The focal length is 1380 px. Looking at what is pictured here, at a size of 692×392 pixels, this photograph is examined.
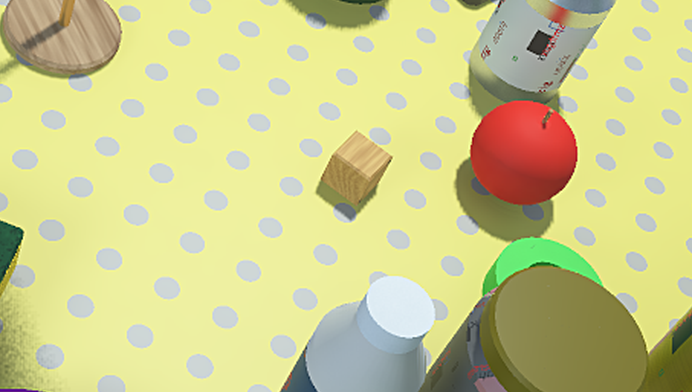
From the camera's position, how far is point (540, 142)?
0.768 meters

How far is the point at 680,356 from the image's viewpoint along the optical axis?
0.684 m

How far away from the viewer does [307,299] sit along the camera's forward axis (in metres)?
0.720

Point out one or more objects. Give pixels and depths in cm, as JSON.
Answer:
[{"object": "jar", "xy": [527, 388], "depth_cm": 60.0}, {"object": "bottle", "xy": [549, 12], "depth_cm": 80.2}]

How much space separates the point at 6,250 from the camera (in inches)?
25.21

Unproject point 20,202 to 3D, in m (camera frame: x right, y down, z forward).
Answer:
(-0.167, 0.003, 0.698)

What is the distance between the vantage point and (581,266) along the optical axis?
0.769m

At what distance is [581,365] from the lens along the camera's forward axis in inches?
24.19

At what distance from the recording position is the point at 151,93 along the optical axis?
77.1 centimetres

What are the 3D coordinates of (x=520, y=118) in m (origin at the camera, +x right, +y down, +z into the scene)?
(0.097, -0.044, 0.774)

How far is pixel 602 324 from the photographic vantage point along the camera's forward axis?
24.91 inches
